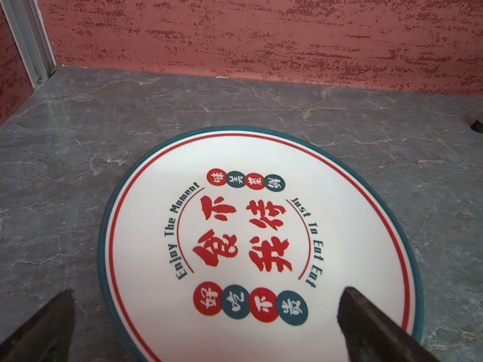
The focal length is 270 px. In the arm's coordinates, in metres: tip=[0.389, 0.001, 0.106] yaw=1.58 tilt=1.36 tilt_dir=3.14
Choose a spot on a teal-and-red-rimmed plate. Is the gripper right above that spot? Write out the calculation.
Teal-and-red-rimmed plate: pixel (256, 236)
Where the gripper would land: (201, 358)
Gap right in the image ≈ 0.040 m
Gap up in the image ≈ 0.071 m
Image right, in the arm's axes = (cos(yaw), sin(yaw)) = (cos(1.58), sin(1.58)) = (-0.009, 1.000)
Image up, in the arm's axes = (-sin(yaw), cos(yaw)) = (-1.000, -0.009)
Move = gap right * image right + gap up * image up = 0.040 * (-0.009, 1.000) + 0.071 * (-1.000, -0.009) = (-0.071, 0.039) m
New position = tip + move = (0.389, 0.001) + (-0.071, 0.039) = (0.318, 0.040) m
Distance to move = sqrt((-0.071)^2 + 0.039^2) = 0.081 m
Lined up (within 0.02 m)? 0.081 >= 0.02, so no
